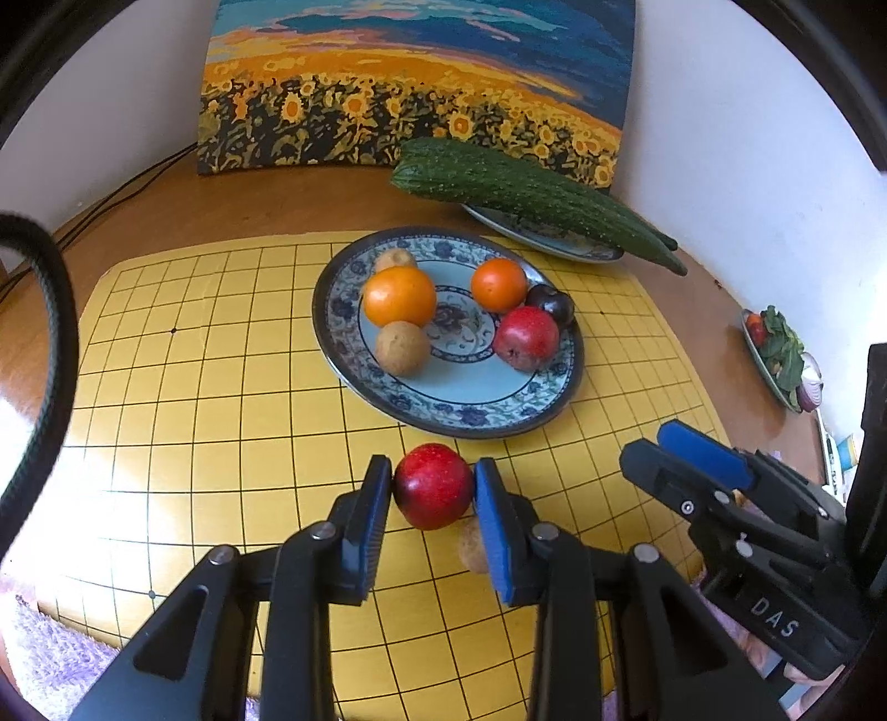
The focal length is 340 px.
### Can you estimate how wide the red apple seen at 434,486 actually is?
~0.029 m

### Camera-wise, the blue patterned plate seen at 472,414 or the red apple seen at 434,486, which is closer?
the red apple

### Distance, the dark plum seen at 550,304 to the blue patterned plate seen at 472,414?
~0.076 m

